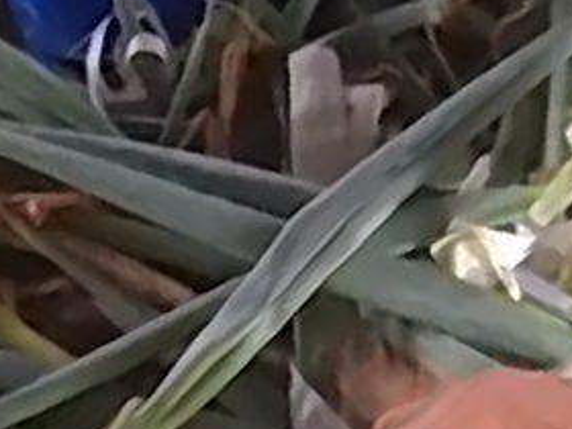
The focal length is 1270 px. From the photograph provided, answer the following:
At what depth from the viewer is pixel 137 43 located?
900 mm

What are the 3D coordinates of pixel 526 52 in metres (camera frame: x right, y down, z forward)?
(0.160, -0.108, 0.849)

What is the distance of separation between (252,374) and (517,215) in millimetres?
200

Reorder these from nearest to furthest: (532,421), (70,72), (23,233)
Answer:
(532,421) < (23,233) < (70,72)

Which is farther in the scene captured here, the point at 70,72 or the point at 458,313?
the point at 70,72

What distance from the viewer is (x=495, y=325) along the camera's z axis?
73.1 centimetres

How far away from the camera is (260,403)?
0.801 meters

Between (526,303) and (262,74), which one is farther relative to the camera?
(262,74)

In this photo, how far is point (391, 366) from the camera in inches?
29.40

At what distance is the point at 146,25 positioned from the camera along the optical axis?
923 millimetres

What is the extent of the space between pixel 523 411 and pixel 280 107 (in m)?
0.564

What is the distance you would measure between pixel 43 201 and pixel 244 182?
132 mm

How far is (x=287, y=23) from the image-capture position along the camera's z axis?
910 mm

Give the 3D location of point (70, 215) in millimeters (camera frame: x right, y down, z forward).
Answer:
(-142, 1, 835)

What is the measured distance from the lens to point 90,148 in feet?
2.666

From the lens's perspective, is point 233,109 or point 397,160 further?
point 233,109

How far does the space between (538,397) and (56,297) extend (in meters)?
0.572

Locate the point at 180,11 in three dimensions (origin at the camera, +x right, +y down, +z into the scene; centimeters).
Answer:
(-7.8, -15.1, 94.1)

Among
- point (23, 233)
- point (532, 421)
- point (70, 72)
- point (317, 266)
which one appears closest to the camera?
point (532, 421)

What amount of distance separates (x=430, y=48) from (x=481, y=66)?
3.9 centimetres

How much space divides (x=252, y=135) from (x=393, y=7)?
150 mm

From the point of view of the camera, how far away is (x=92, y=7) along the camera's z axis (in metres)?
0.933

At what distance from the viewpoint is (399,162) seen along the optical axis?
774 mm
